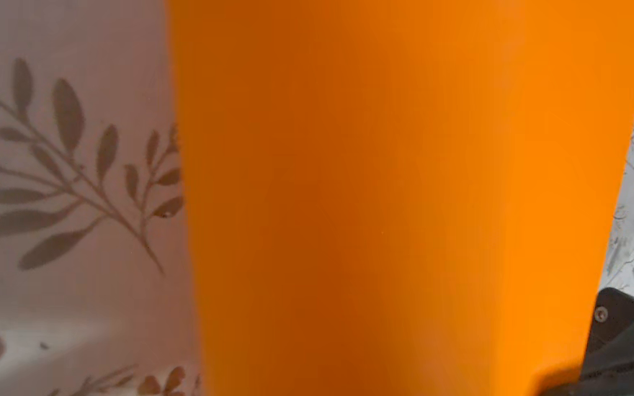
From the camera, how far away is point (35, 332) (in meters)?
0.097

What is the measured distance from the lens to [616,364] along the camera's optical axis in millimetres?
130

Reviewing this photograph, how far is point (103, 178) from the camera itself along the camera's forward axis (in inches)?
3.96

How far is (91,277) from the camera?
102mm

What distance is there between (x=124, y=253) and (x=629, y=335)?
0.492 ft

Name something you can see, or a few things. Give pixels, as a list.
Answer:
- sheet [392,185]

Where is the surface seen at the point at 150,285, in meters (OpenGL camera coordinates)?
(-0.036, -0.019, -0.111)

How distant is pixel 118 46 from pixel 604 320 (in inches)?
7.28

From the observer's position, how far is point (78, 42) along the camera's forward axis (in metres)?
0.094

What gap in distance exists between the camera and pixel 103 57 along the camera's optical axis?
97 mm

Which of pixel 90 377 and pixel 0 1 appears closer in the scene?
pixel 0 1

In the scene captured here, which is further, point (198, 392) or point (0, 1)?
point (198, 392)

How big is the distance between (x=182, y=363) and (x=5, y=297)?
42mm

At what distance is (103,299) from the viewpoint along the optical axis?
105mm

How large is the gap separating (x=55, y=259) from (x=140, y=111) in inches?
1.23

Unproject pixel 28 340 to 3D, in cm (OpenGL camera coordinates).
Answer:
(-5.4, -2.6, -9.7)

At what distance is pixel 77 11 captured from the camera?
9.3 cm
